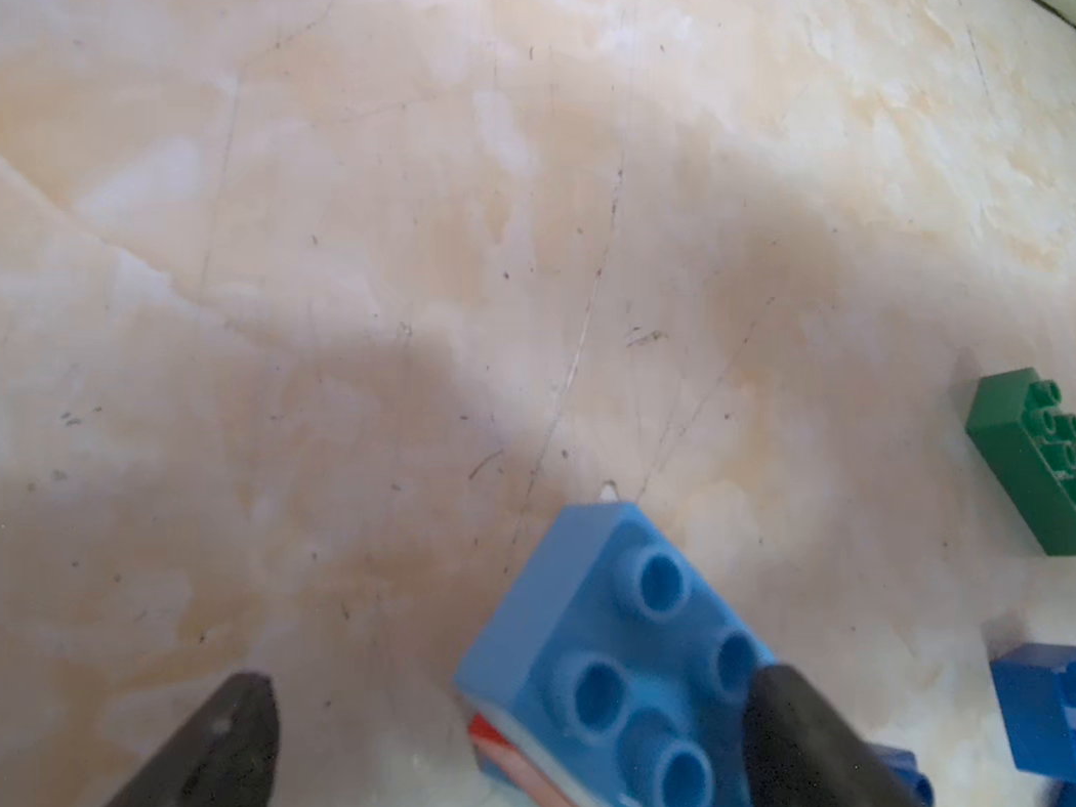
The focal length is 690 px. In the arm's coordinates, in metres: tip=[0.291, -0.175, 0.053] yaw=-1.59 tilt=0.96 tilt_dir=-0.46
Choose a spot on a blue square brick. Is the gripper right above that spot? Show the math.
Blue square brick: pixel (1051, 682)
Where the gripper would land: (505, 706)
Gap right in the picture ≈ 0.221 m
Gap up in the picture ≈ -0.011 m (as if seen from straight overhead; perspective puts the point's pixel above the landing spot)
Picture right, in the arm's axes = (cos(yaw), sin(yaw)) = (cos(-1.59), sin(-1.59)) = (-0.019, -1.000)
Picture up, in the arm's axes = (-sin(yaw), cos(yaw)) = (1.000, -0.019)
Move = gap right × picture right + gap up × picture up = 0.221 × (-0.019, -1.000) + (-0.011) × (1.000, -0.019) = (-0.015, -0.221) m
New position = tip + move = (0.291, -0.175) + (-0.015, -0.221) = (0.276, -0.396) m
Distance to move = √((-0.015)² + (-0.221)²) = 0.222 m
Lined up (within 0.02 m)? 0.222 ≥ 0.02, so no
